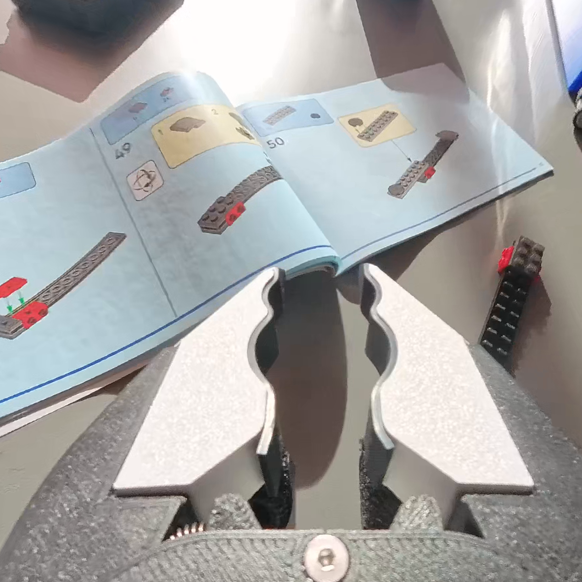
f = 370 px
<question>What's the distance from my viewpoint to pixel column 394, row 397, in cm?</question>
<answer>It's roughly 7.7 centimetres from the lens.</answer>
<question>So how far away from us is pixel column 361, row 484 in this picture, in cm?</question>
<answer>14.5 centimetres from the camera.</answer>
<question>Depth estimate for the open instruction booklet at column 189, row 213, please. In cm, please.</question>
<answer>That's 17.5 centimetres.</answer>
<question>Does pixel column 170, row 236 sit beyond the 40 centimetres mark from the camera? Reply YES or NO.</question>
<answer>NO</answer>
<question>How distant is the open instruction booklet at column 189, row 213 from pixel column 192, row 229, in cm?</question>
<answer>Estimated: 0.8 centimetres.</answer>
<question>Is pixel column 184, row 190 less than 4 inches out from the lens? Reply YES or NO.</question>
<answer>NO</answer>
